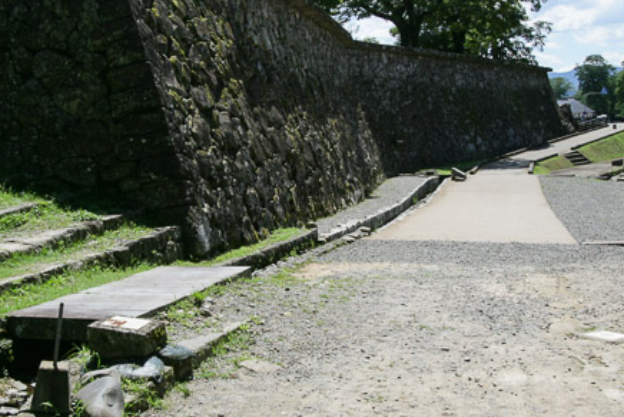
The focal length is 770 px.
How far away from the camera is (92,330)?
4393 mm

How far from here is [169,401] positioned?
409cm

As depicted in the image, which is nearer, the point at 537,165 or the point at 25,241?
the point at 25,241

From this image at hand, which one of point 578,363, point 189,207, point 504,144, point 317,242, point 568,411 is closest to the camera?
point 568,411

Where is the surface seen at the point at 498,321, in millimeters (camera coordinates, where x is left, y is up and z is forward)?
(-1373, -846, 5987)

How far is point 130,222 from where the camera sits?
7.88 metres

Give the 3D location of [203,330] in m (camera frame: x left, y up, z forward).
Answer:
(0.75, -0.83, 5.24)

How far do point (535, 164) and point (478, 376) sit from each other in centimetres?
2429

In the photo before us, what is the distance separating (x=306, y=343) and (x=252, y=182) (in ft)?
16.5

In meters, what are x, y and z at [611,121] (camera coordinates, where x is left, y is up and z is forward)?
(-19.00, 5.63, 52.13)

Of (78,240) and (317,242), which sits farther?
(317,242)

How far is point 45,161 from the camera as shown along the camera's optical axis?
8.53 metres

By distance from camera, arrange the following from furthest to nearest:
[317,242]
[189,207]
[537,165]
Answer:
[537,165] → [317,242] → [189,207]

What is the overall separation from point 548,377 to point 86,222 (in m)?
4.55

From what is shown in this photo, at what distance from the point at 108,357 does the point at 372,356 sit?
5.54ft

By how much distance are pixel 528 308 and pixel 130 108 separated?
179 inches

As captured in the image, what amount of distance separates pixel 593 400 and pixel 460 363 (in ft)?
2.79

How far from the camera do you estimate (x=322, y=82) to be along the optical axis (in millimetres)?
15531

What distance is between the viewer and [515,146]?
34.6m

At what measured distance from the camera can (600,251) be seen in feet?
31.7

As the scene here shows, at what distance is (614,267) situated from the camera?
8481 millimetres

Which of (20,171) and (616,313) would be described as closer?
(616,313)

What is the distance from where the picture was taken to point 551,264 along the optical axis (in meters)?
8.68
